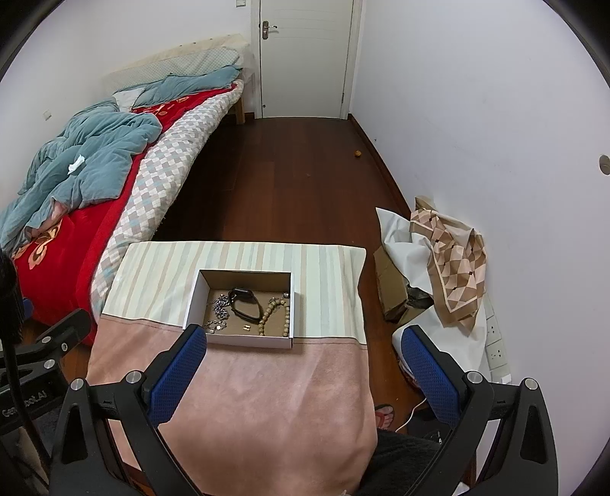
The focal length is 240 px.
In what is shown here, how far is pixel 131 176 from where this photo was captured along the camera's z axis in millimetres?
630

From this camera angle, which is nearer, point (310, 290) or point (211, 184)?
point (310, 290)

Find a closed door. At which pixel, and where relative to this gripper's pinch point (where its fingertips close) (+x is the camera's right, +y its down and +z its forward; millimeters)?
(305,57), offset (16, -1868, 1426)

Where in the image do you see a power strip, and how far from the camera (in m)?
(495, 343), 0.554 m

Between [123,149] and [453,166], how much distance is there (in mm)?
1287

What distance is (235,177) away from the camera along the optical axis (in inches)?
56.44

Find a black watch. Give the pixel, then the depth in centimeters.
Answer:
[244, 303], 45.3 centimeters

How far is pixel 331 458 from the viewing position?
0.29m

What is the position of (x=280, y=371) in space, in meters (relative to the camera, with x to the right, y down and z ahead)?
(-0.040, 0.198, 0.380)

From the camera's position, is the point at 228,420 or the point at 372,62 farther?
the point at 372,62

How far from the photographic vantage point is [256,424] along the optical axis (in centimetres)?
31.9

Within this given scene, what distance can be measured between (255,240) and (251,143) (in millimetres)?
1044

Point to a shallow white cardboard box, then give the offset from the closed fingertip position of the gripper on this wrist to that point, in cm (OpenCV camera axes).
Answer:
[192, 301], offset (-19.7, 3.8, 24.9)

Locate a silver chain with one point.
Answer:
[220,311]

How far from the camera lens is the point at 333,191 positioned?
138.4cm

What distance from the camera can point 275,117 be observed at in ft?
6.85

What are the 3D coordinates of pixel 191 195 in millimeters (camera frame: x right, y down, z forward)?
(-695, -393, 1316)

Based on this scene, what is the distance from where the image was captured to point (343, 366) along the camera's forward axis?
389 millimetres

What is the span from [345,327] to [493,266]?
1.945 ft

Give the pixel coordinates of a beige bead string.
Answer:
[273,314]

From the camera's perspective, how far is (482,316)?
24.21 inches

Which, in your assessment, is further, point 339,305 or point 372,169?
point 372,169

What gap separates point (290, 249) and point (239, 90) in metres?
1.62
